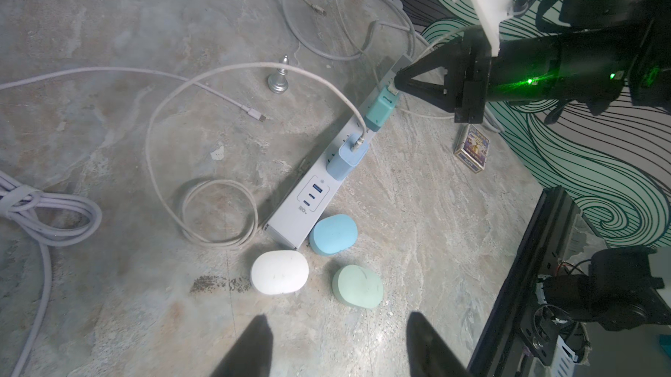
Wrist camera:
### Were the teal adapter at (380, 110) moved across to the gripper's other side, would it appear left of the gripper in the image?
Yes.

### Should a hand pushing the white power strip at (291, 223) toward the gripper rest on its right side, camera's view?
No.

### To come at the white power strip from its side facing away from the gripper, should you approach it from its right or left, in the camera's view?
Left.

